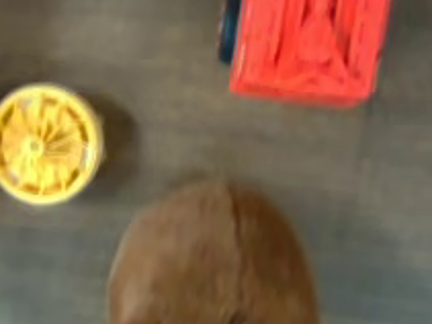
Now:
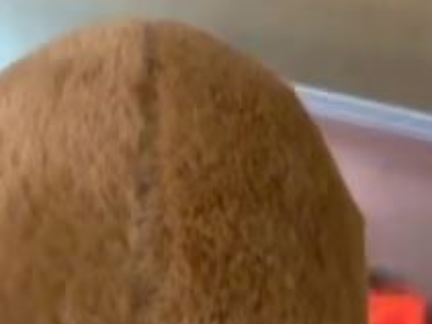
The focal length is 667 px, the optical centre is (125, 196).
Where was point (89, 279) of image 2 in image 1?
moved
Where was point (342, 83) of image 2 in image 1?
out of view
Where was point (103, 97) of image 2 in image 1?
moved
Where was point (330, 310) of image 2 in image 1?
on the gripper
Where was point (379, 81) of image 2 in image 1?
out of view
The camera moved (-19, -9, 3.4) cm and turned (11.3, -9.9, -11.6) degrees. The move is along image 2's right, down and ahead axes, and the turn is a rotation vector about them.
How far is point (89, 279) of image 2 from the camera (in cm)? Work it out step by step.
Same point in image 1: it moved, so can't triangulate
Estimated depth ≈ 8.0 cm
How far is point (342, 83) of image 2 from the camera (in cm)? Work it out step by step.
Same point in image 1: out of view, so can't triangulate
Estimated depth ≈ 32.8 cm
